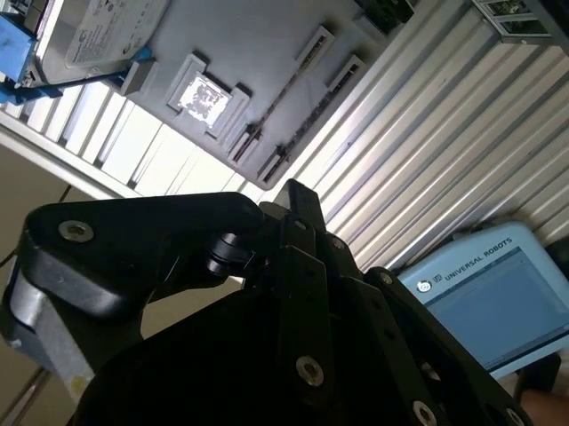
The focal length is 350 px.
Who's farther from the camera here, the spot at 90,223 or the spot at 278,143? the spot at 278,143
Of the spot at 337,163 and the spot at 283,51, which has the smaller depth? the spot at 283,51
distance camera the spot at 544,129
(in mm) roughly 350 millimeters
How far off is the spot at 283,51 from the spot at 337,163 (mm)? roughly 123 millimeters
